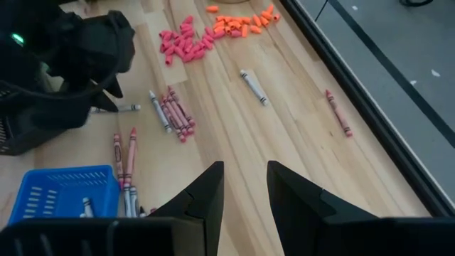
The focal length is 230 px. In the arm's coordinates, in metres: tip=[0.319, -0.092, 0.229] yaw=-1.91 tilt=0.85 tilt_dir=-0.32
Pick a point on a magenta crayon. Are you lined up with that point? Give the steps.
Magenta crayon: at (346, 129)
Where the gripper would land, going straight down: (238, 224)
Gap right in the image ≈ 0.180 m
Gap up in the image ≈ 0.143 m
Image right, in the arm's axes = (cos(yaw), sin(yaw)) = (cos(-1.91), sin(-1.91)) = (-0.333, -0.943)
Image up, in the arm's axes = (-sin(yaw), cos(yaw)) = (0.943, -0.333)
Move = gap right * image right + gap up * image up = 0.180 * (-0.333, -0.943) + 0.143 * (0.943, -0.333) = (0.075, -0.217) m
Target = tip + move = (0.319, -0.092) + (0.075, -0.217) = (0.394, -0.309) m
Length of the move = sqrt(0.075^2 + (-0.217)^2) = 0.230 m
Lined up (within 0.02 m)? 0.230 >= 0.02, so no
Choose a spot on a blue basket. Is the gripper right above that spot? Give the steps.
Blue basket: at (54, 189)
Where the gripper would land, going straight down: (238, 224)
Gap right in the image ≈ -0.261 m
Gap up in the image ≈ 0.045 m
Image right, in the arm's axes = (cos(yaw), sin(yaw)) = (cos(-1.91), sin(-1.91)) = (-0.333, -0.943)
Image up, in the arm's axes = (-sin(yaw), cos(yaw)) = (0.943, -0.333)
Move = gap right * image right + gap up * image up = -0.261 * (-0.333, -0.943) + 0.045 * (0.943, -0.333) = (0.129, 0.231) m
Target = tip + move = (0.319, -0.092) + (0.129, 0.231) = (0.448, 0.139) m
Length of the move = sqrt(0.129^2 + 0.231^2) = 0.265 m
Lined up (within 0.02 m)? 0.265 >= 0.02, so no
